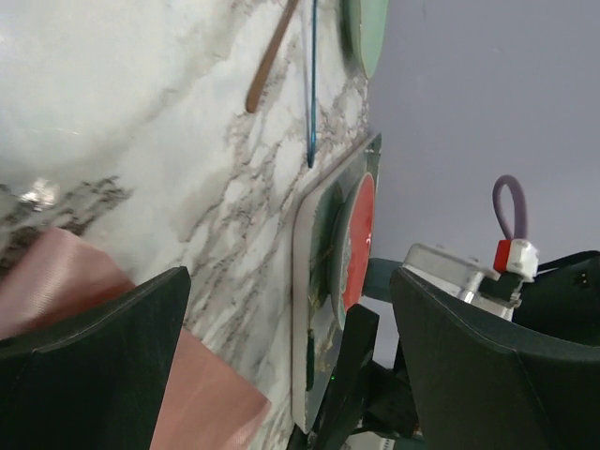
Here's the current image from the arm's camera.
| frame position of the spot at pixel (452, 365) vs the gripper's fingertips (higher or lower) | lower |
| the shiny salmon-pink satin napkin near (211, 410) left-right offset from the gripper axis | 2 in left |
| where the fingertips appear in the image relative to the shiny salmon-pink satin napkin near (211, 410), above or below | above |
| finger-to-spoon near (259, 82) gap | 5 in |
